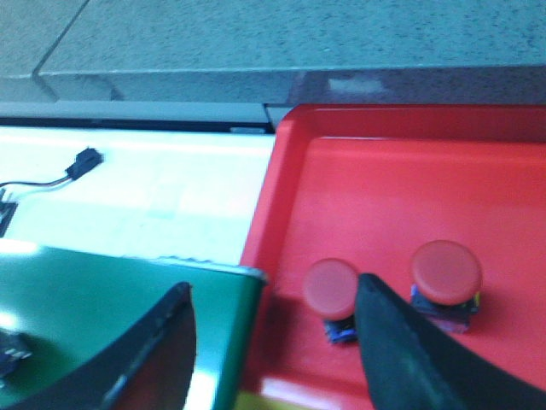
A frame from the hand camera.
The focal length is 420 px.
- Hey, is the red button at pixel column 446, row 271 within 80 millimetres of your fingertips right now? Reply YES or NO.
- NO.
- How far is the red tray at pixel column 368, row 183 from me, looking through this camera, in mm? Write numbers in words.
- Three hundred sixty-nine millimetres.
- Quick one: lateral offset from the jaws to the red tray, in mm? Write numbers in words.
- Eighty-two millimetres to the right.
